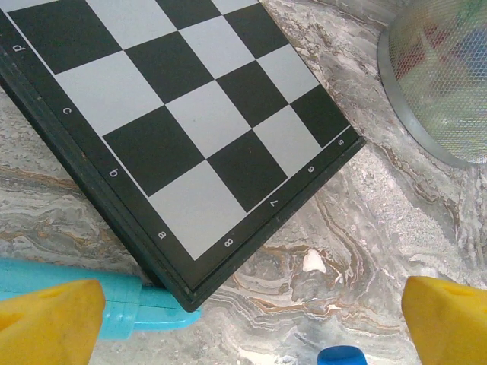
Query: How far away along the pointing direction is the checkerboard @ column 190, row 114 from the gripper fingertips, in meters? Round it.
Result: approximately 0.11 m
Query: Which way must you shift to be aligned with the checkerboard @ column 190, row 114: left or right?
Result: left
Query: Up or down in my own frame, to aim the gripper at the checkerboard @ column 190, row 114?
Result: up
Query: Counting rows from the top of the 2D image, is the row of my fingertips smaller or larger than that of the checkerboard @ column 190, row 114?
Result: larger
